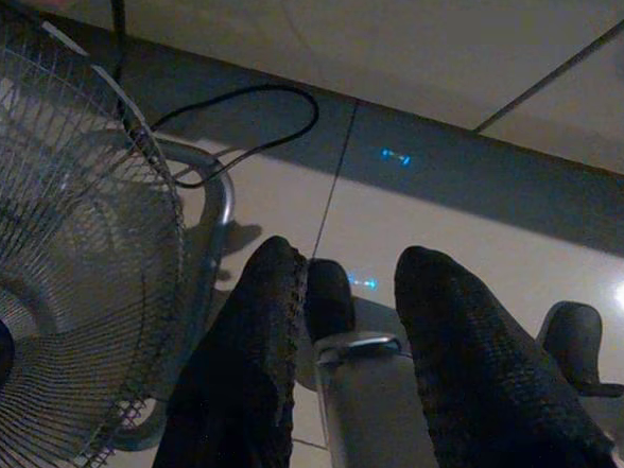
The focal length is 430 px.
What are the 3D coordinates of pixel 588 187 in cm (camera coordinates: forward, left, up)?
(57.7, -37.6, 6.3)

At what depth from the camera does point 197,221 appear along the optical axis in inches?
22.31

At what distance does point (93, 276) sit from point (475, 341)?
0.343 meters

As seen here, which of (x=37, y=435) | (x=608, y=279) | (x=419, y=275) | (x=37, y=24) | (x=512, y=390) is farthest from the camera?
(x=608, y=279)

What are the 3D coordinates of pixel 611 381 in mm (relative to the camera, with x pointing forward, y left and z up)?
(578, -408, -201)

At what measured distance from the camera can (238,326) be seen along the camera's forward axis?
0.220ft

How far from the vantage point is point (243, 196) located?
595mm

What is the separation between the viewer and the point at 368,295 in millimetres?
598

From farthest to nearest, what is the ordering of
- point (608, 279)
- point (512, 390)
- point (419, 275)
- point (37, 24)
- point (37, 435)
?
point (608, 279), point (37, 435), point (37, 24), point (419, 275), point (512, 390)

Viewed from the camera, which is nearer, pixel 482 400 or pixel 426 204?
pixel 482 400

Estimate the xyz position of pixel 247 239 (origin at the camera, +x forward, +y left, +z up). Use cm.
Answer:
(59.7, 8.9, -0.8)

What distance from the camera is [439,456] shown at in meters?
0.068

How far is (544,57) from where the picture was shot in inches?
13.45

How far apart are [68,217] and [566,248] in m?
0.590

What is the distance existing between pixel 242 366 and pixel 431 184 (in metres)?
0.564

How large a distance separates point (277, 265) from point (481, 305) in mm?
38

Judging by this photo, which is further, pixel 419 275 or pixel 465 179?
pixel 465 179

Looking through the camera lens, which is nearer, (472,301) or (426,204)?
(472,301)

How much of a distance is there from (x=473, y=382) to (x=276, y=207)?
546mm

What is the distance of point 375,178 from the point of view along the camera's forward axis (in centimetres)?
59.5

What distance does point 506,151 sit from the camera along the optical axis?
580mm

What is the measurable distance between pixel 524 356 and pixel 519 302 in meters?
0.585

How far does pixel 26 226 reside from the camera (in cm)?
32.9
